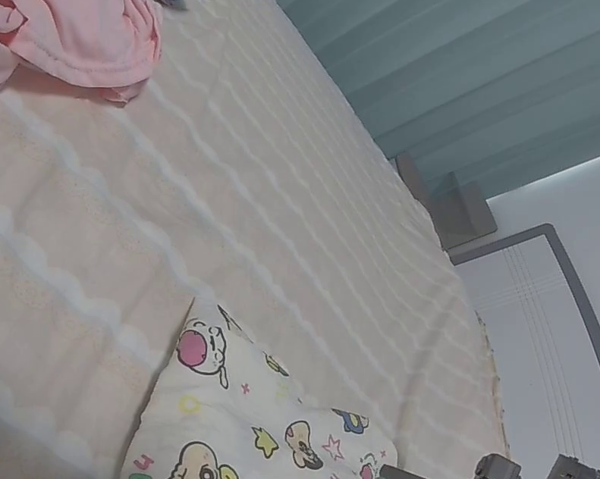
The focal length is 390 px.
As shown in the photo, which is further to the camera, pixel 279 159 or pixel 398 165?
pixel 398 165

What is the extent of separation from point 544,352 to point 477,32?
107.3 cm

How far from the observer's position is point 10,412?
0.456 ft

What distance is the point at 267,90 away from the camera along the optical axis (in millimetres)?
635

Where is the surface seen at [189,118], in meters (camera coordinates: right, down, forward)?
(-0.108, -0.126, 0.389)

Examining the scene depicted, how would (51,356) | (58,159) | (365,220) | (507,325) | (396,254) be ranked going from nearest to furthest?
(51,356)
(58,159)
(365,220)
(396,254)
(507,325)

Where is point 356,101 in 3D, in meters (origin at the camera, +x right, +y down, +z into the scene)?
(0.230, -0.540, 1.571)

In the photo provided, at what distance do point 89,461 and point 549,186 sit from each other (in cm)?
191.1

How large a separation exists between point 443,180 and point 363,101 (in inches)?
20.96

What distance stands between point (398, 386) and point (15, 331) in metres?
0.576

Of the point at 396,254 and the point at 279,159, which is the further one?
the point at 396,254

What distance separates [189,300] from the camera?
280mm

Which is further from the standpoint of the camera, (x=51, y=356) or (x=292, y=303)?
(x=292, y=303)

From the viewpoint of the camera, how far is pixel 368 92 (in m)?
1.537

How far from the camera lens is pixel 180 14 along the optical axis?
0.485 metres

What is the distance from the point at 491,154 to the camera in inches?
65.87

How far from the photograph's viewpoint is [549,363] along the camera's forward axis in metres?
1.096

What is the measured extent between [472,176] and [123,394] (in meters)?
1.840

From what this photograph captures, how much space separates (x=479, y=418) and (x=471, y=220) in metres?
1.012

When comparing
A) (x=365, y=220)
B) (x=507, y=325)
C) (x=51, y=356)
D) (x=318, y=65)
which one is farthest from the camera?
(x=507, y=325)

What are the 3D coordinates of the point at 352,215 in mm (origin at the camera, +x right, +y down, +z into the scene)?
(96, -44, 741)

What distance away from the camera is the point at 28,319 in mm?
168

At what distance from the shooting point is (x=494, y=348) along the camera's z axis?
4.038ft
